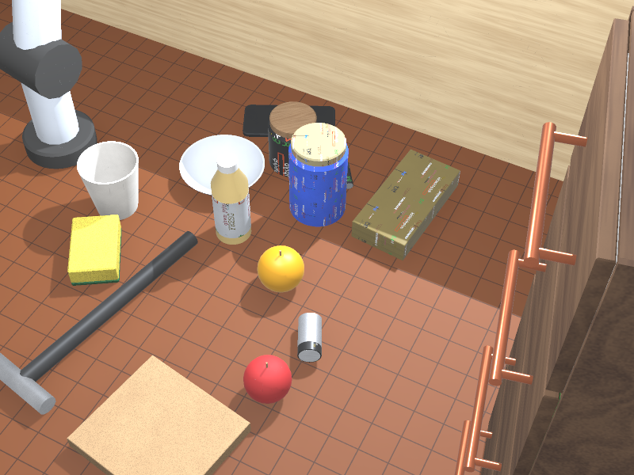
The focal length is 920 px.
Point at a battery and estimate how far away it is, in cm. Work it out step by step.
Pixel: (309, 337)
Endpoints: (309, 313), (309, 362)
Span in the image = 362 − 313 = 49 px
Physical span ≈ 6.8 cm
Depth = focal length × physical span / span in the image = 920 × 6.8 / 49 = 127.7 cm
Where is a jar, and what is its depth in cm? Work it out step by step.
Pixel: (318, 174)
Endpoints: (318, 123), (318, 226)
Span in the image = 226 − 123 = 103 px
Physical span ≈ 16.0 cm
Depth = focal length × physical span / span in the image = 920 × 16.0 / 103 = 142.9 cm
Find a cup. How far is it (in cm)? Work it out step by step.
Pixel: (111, 169)
Endpoints: (107, 142), (107, 214)
Span in the image = 214 − 142 = 72 px
Physical span ≈ 11.2 cm
Depth = focal length × physical span / span in the image = 920 × 11.2 / 72 = 143.1 cm
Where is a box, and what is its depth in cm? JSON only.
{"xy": [159, 427], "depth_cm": 116.5}
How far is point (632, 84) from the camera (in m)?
0.647
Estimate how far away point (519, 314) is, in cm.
131.3
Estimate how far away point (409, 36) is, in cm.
155.5
